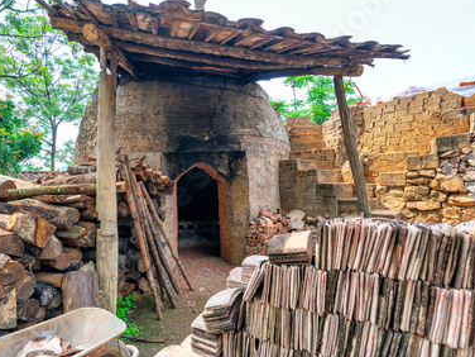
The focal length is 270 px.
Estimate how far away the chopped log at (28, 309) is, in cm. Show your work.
Edges: (28, 298), (28, 321)
Real size ≈ 22.2 cm
Apparent size = 321 - 298 = 23 px
Depth = focal length × real size / apparent size = 270 × 22.2 / 23 = 260.6 cm
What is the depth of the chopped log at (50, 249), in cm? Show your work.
Edges: (57, 238), (40, 260)
Real size ≈ 30.0 cm
Apparent size = √((57 - 40)² + (260 - 238)²) = 28 px
Depth = focal length × real size / apparent size = 270 × 30.0 / 28 = 289.3 cm
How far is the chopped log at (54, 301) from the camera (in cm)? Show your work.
Edges: (59, 288), (50, 310)
Real size ≈ 25.2 cm
Apparent size = √((59 - 50)² + (310 - 288)²) = 24 px
Depth = focal length × real size / apparent size = 270 × 25.2 / 24 = 283.5 cm
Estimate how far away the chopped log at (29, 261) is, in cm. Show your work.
Edges: (22, 256), (39, 269)
Real size ≈ 23.0 cm
Apparent size = √((39 - 22)² + (269 - 256)²) = 21 px
Depth = focal length × real size / apparent size = 270 × 23.0 / 21 = 295.7 cm
